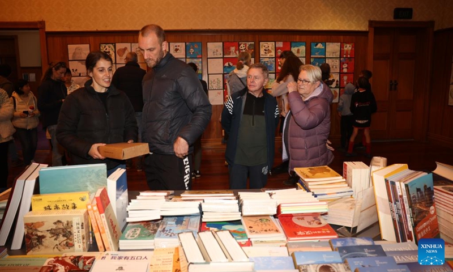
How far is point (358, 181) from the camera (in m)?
1.882
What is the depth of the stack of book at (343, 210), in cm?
167.9
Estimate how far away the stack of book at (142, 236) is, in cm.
152.1
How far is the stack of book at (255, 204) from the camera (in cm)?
167.8
